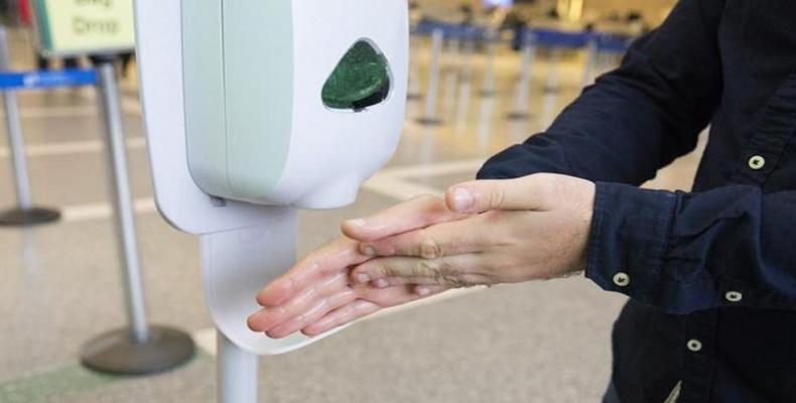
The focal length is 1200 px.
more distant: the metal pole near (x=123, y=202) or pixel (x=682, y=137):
the metal pole near (x=123, y=202)
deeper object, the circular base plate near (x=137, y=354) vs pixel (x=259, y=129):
the circular base plate near (x=137, y=354)
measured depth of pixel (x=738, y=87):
195 cm
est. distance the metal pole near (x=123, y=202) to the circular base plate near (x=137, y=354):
48 cm
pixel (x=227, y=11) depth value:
179 cm
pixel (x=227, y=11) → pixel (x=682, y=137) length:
86 cm
